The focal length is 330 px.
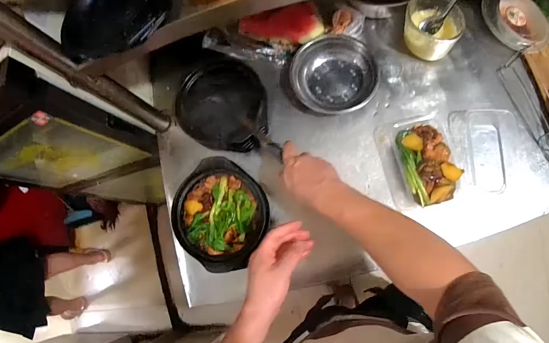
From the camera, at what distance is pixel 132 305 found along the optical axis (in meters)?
1.421

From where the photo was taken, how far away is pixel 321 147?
24.22 inches

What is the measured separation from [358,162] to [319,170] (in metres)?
0.153

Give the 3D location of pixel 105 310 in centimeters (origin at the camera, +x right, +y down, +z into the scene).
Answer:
(-90.2, 70.8, 145.0)

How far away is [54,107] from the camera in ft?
1.437

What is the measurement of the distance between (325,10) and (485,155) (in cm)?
45.4

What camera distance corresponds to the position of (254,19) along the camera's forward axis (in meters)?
0.631

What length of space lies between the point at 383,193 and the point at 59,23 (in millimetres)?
611

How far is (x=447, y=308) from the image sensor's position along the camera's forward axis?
0.258m

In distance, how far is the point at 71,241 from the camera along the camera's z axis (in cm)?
158.6

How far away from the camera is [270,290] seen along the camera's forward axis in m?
0.398

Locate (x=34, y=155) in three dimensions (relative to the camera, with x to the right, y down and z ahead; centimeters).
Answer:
(-48.8, -3.8, 53.6)

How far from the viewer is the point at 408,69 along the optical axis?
0.607 m

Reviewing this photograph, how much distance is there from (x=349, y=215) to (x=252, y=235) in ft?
0.760

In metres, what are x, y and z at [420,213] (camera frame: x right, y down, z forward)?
(0.255, 0.073, 0.535)

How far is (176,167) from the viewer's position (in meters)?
0.676
